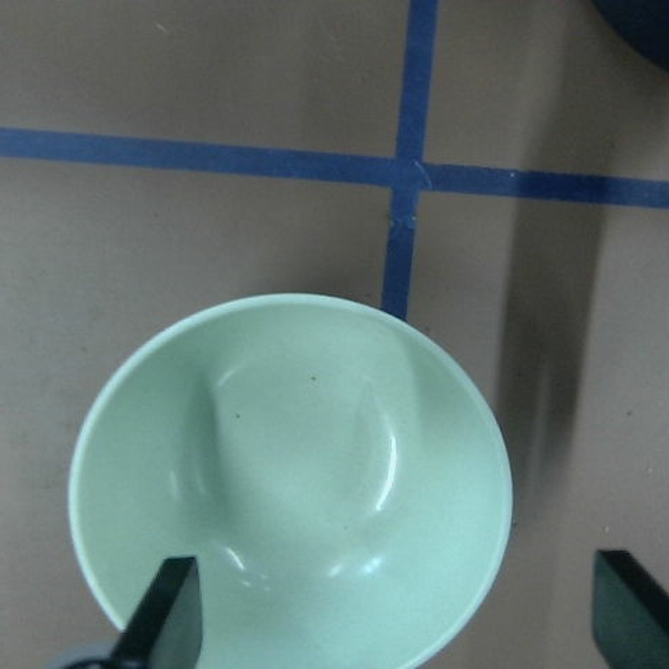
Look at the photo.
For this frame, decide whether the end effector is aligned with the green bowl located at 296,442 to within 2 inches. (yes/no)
Yes.

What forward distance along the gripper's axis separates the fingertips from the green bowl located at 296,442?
About 9.0 centimetres.

